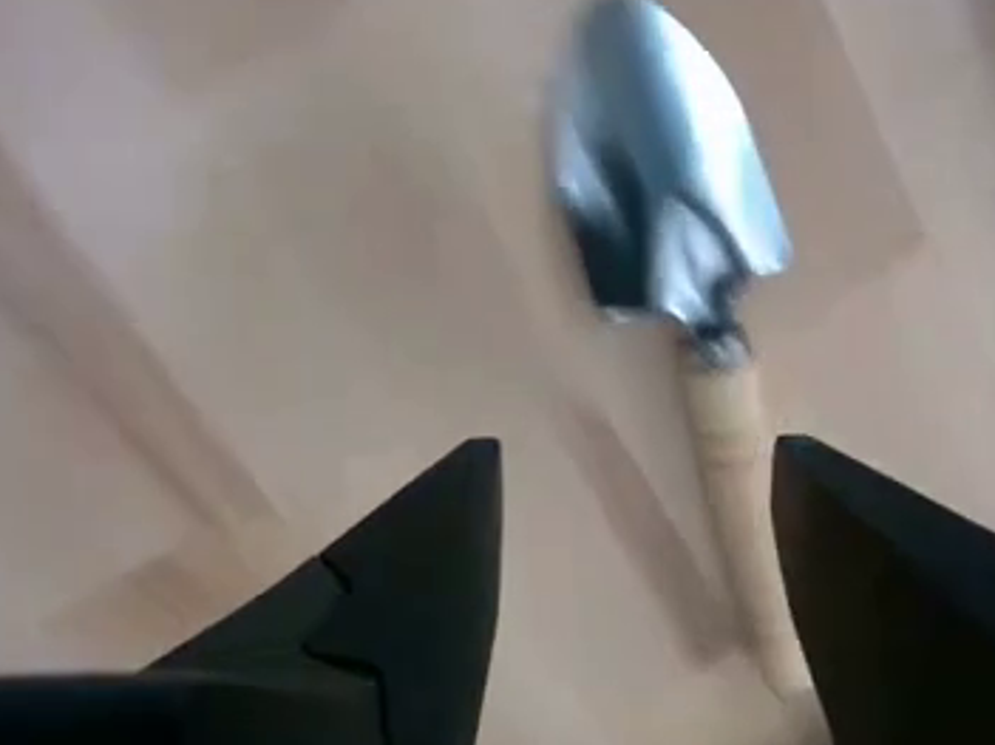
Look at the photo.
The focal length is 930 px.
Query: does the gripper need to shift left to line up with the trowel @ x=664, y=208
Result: no
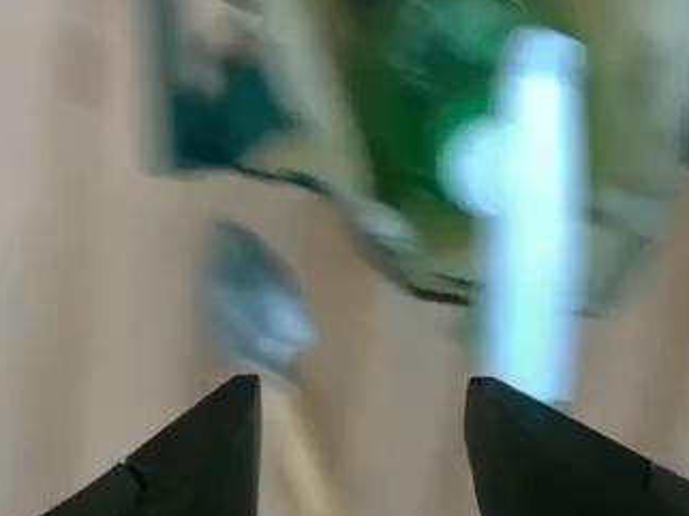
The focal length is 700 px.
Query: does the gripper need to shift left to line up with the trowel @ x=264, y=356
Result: yes
